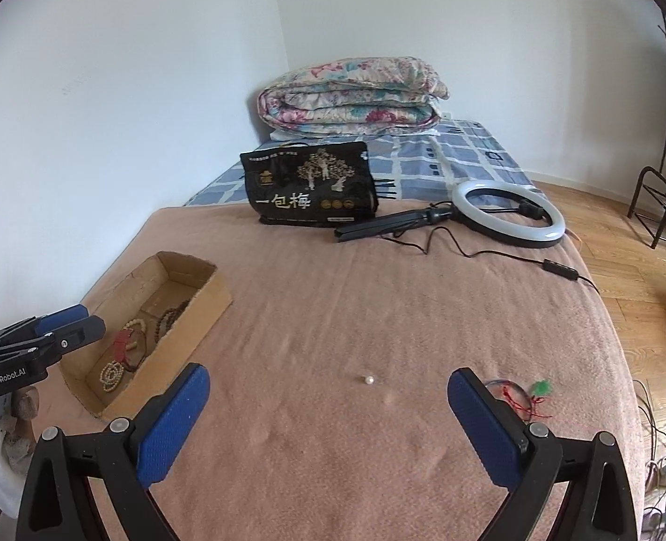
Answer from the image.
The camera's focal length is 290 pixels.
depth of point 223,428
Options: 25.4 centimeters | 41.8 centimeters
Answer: 25.4 centimeters
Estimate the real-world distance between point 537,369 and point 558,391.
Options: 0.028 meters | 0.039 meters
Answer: 0.039 meters
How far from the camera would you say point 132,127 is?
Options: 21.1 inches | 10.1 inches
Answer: 21.1 inches
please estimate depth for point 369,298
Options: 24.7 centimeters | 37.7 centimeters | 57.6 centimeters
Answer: 37.7 centimeters
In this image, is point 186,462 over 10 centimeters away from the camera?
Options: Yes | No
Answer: Yes
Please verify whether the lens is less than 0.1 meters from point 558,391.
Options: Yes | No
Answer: No
